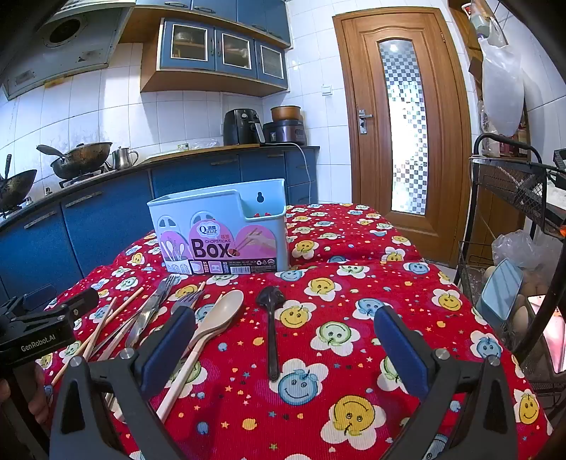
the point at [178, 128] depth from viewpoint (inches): 45.2
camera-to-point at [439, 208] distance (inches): 45.4
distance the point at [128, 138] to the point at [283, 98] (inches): 49.2
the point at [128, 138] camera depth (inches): 35.7
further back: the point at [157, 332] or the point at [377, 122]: point at [377, 122]
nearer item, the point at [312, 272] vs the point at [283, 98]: point at [312, 272]
